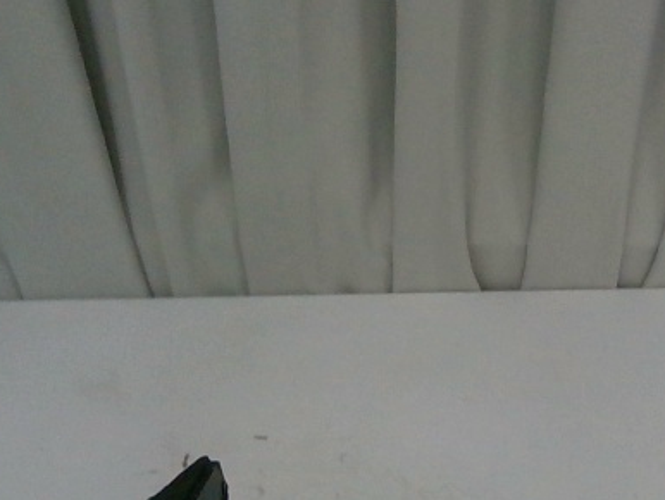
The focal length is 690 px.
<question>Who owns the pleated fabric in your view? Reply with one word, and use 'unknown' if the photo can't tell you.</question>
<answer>Unknown</answer>
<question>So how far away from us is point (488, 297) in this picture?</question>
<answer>~25.8 inches</answer>
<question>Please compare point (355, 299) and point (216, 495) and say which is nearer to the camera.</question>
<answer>point (216, 495)</answer>
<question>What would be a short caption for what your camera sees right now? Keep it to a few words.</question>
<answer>Bare pale surface before grey drapery</answer>
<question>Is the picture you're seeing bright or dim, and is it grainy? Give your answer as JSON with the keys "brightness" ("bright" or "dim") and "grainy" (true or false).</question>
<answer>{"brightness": "dim", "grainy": true}</answer>
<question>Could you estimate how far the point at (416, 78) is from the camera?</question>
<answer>~21.0 inches</answer>
